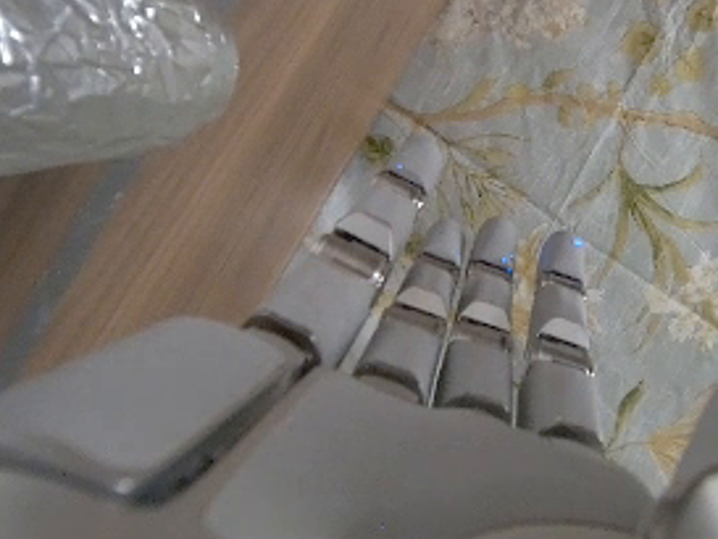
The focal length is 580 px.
The picture puts pixel (232, 111) at a depth of 321mm.
The estimated distance from pixel (582, 46) to pixel (309, 151) is 236mm.
The camera sees pixel (582, 46) at a depth of 457mm.
From the camera's viewpoint, the farther of pixel (203, 140) and pixel (543, 19) is pixel (543, 19).
Ranking pixel (35, 232) and pixel (682, 301) by depth, the farther comes out as pixel (682, 301).
From the viewpoint of this photo, pixel (309, 151) is 432mm away.
